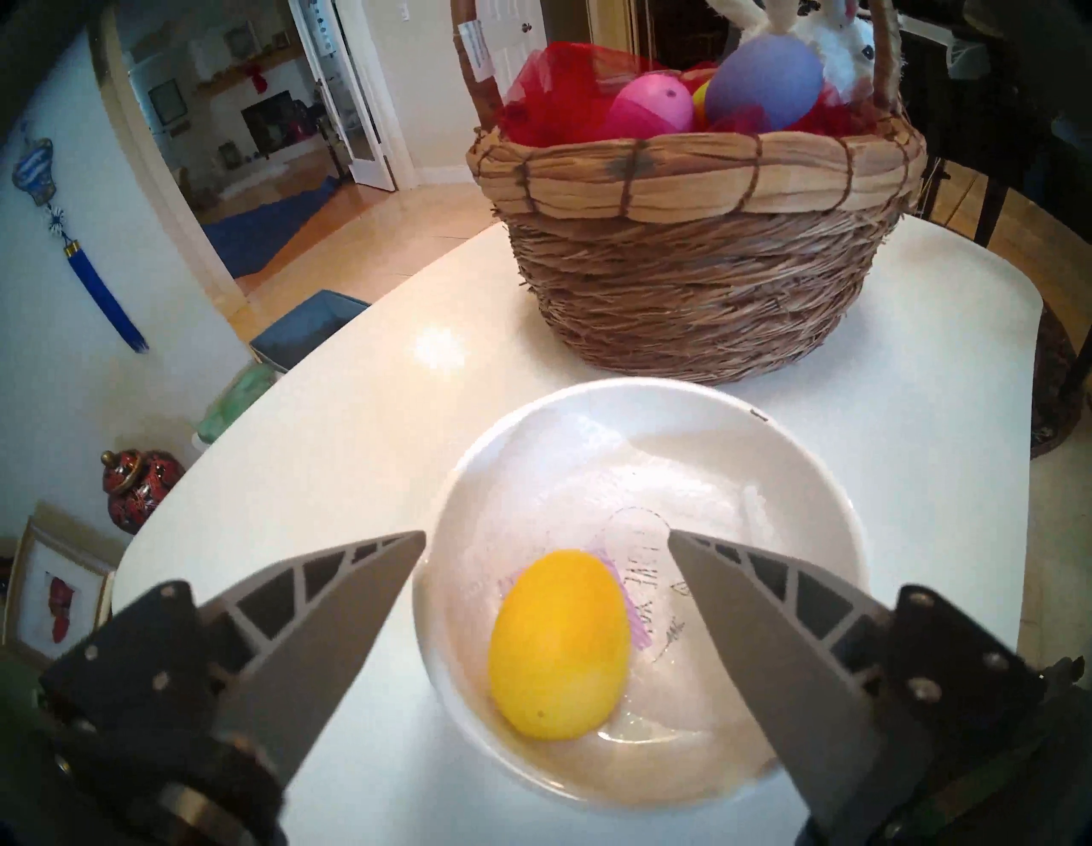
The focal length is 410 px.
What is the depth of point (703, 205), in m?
0.136
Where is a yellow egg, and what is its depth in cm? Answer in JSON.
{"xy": [555, 644], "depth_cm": 10.6}
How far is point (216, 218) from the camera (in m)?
3.683
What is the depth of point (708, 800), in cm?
7.9
